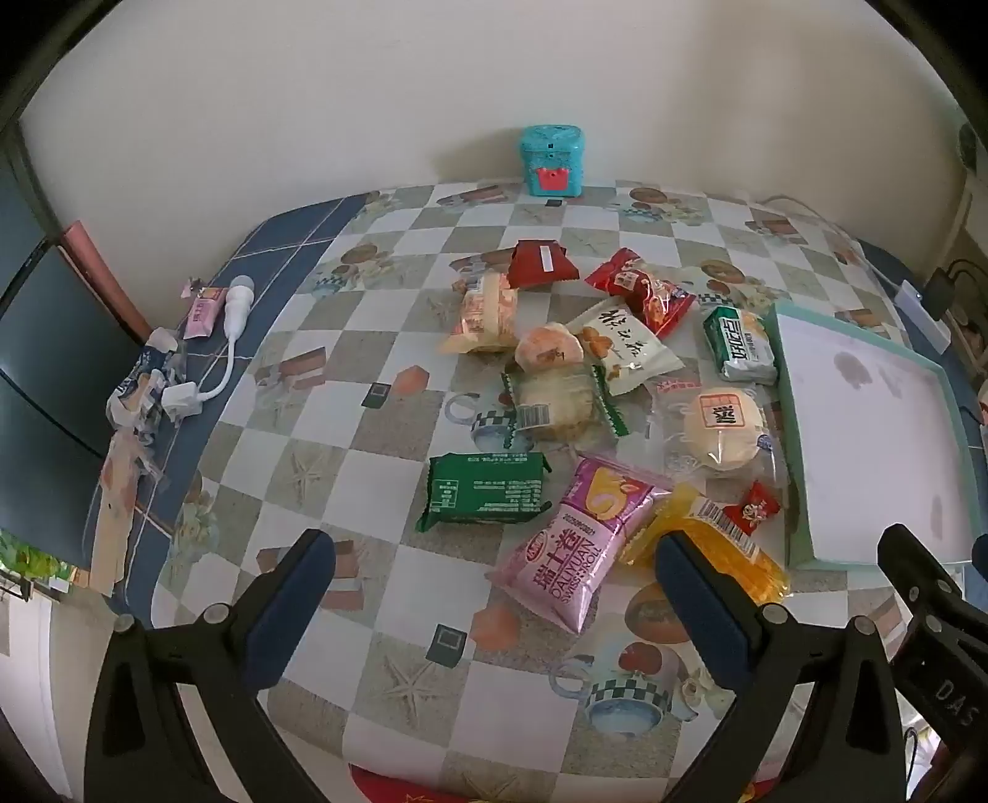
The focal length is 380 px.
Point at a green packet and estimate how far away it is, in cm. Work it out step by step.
Position in the image: (468, 486)
Edge pixels: (427, 492), (541, 491)
Apparent span = sqrt((541 - 427)**2 + (492 - 491)**2) = 114 px
True span ~ 7.1 cm
Depth = focal length * true span / apparent span = 380 * 7.1 / 114 = 23.7 cm
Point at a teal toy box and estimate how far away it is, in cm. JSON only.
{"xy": [550, 149], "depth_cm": 36.9}
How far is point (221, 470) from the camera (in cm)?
29.5
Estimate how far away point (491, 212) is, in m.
0.44
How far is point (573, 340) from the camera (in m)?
0.26
